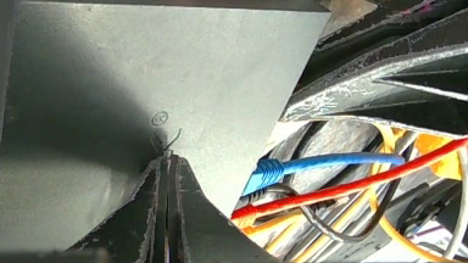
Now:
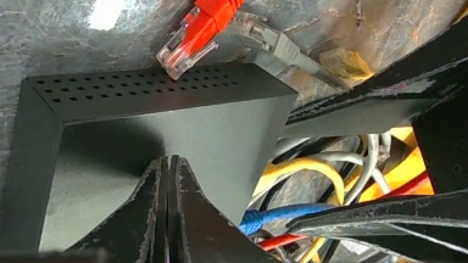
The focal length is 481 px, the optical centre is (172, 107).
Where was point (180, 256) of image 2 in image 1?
on the gripper
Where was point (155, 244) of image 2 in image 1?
on the gripper
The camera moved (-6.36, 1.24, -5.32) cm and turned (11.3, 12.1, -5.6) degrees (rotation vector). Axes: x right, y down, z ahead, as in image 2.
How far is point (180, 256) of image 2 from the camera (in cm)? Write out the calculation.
Same point in image 1: it moves with the camera, so can't triangulate
Depth by eye ≈ 7.8 cm
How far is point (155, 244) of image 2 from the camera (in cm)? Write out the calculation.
Same point in image 1: it moves with the camera, so can't triangulate
Depth by eye ≈ 8.6 cm
